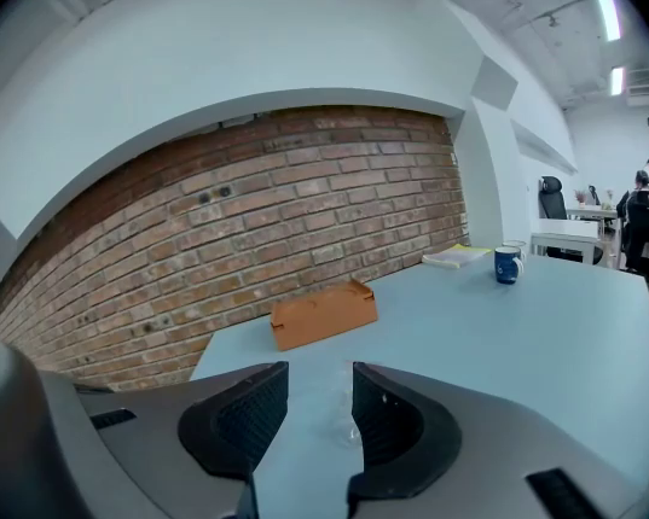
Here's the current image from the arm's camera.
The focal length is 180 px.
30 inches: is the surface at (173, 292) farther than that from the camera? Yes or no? No.
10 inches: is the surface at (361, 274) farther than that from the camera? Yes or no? Yes.
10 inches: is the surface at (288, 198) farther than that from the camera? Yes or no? Yes.
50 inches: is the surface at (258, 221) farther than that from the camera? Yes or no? No.
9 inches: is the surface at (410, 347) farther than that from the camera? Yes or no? Yes.
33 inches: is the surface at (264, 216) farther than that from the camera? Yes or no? No.
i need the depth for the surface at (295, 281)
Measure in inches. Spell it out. Twenty-four inches.
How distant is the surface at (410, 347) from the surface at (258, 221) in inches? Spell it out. Twenty-one inches.
